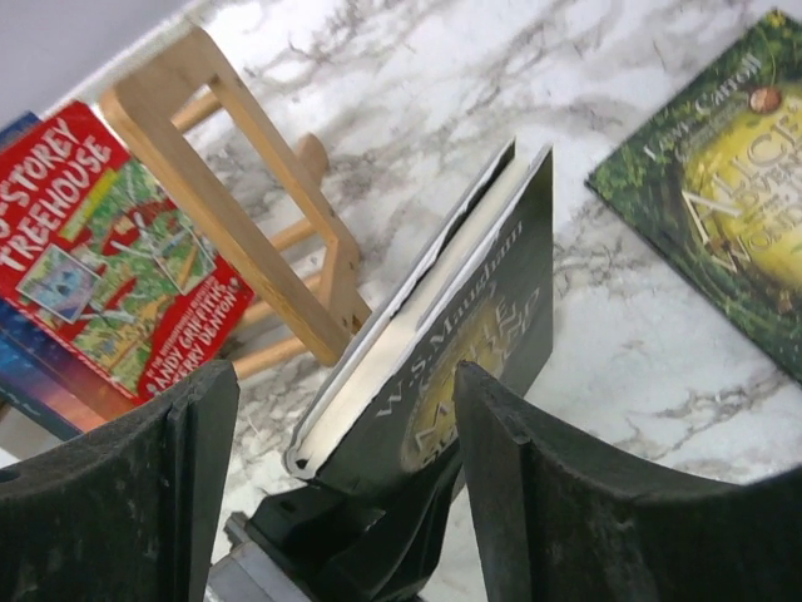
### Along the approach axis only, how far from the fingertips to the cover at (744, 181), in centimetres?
19.8

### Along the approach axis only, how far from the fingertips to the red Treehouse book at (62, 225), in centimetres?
18.8

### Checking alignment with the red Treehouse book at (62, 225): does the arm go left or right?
left

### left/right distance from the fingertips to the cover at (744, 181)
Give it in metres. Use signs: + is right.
+0.249

